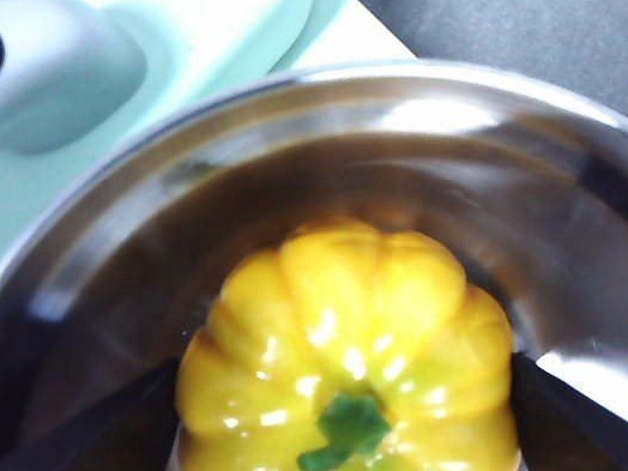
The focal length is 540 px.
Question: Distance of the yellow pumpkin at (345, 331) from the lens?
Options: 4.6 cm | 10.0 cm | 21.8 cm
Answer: 10.0 cm

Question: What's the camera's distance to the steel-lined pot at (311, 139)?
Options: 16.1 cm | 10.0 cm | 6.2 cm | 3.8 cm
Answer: 10.0 cm

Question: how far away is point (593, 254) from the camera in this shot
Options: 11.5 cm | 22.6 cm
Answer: 11.5 cm

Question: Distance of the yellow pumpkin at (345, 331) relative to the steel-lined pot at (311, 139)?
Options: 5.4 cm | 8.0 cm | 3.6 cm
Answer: 3.6 cm

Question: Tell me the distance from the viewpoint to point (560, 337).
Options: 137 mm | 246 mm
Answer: 137 mm

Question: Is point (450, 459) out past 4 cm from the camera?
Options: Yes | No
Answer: Yes

